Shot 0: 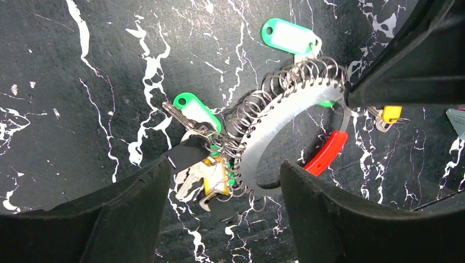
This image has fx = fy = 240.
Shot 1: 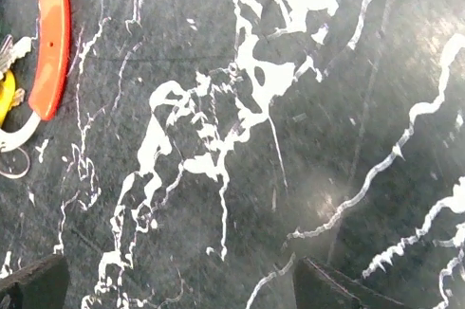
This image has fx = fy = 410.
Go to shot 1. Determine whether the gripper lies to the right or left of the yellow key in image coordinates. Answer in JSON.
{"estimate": "right"}
